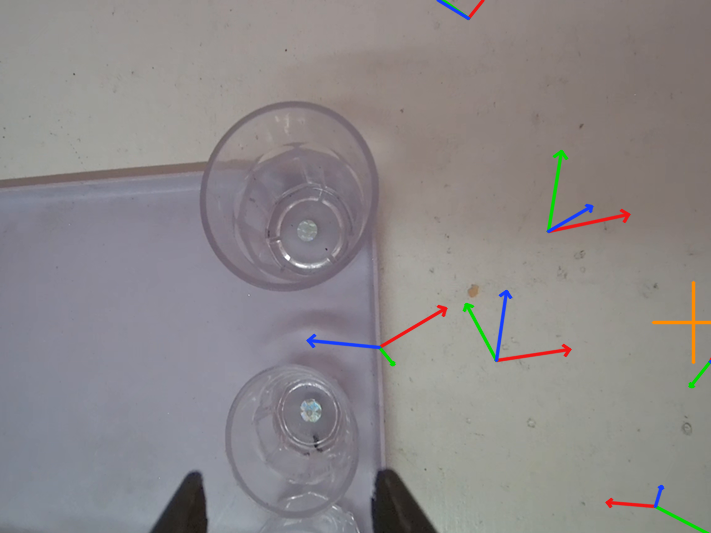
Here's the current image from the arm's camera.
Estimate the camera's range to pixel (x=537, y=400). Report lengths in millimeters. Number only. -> 265
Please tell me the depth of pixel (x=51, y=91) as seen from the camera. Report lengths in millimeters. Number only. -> 296
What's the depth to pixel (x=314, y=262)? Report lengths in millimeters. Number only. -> 273
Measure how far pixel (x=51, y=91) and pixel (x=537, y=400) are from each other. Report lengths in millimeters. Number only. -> 404
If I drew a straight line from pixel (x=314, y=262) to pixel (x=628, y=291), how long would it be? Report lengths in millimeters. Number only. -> 182
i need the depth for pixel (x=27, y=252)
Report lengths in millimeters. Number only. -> 278
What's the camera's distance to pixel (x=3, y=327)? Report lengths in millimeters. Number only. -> 272
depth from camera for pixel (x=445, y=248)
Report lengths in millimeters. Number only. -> 276
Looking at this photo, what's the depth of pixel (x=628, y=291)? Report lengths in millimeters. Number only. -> 272
